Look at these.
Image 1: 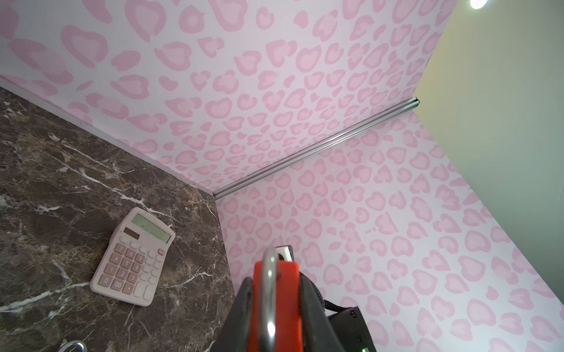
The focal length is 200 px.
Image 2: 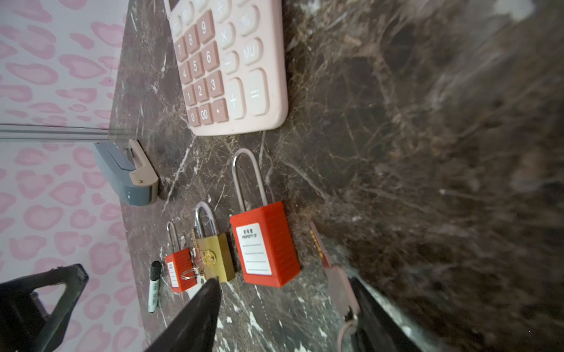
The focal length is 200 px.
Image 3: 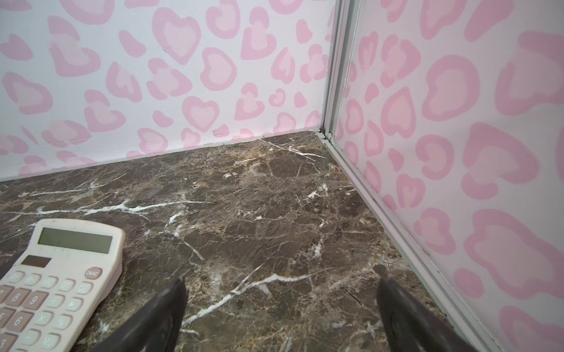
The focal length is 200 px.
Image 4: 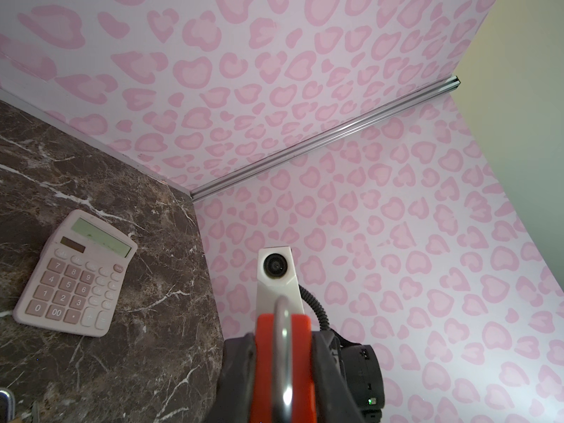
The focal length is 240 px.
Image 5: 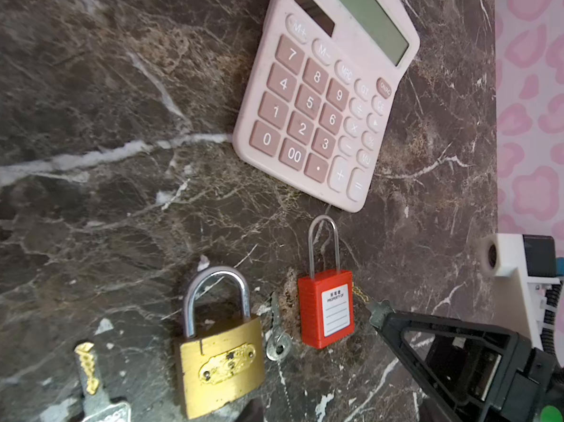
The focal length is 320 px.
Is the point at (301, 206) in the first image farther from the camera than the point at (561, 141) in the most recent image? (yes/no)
yes
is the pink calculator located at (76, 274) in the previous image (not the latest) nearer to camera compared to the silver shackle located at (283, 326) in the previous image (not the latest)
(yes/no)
no
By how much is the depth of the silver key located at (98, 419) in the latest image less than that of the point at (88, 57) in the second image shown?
0.278 m
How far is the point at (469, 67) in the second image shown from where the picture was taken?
0.067 m
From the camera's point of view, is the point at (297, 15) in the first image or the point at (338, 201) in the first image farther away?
the point at (338, 201) in the first image
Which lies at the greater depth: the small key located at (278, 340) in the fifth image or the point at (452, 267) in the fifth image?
the point at (452, 267) in the fifth image
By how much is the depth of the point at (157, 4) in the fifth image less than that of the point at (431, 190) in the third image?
0.104 m
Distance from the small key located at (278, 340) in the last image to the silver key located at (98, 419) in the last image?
0.101 m
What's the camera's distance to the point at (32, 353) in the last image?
0.148 m
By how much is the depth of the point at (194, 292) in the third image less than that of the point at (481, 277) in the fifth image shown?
0.223 m
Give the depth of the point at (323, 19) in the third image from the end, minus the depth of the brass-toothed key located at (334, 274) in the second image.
0.276 m
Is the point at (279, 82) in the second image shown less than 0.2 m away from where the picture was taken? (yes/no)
yes
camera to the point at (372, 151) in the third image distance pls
0.391 m
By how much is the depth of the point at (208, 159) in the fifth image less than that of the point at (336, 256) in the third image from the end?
0.061 m
